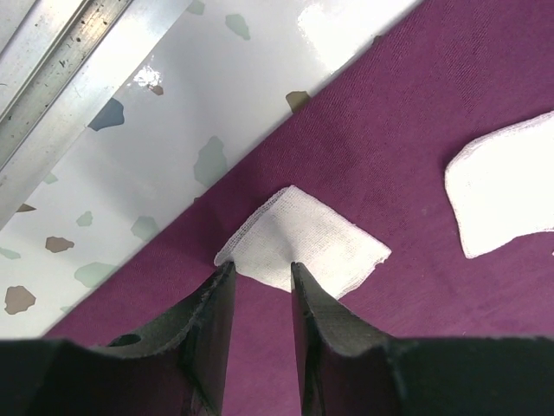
The distance between the lens and the spot at [323, 201] is one hundred forty millimetres.
The distance between the camera and the spot at [196, 303] comes out to ninety-six millimetres.
The straight-line distance between the spot at [196, 303] and the spot at [144, 234] is fifty-eight millimetres.
The z-distance from the camera to the spot at [144, 234] is one hundred forty millimetres.
The vector from the spot at [74, 120] to the spot at [323, 201] has a length of ninety-five millimetres.
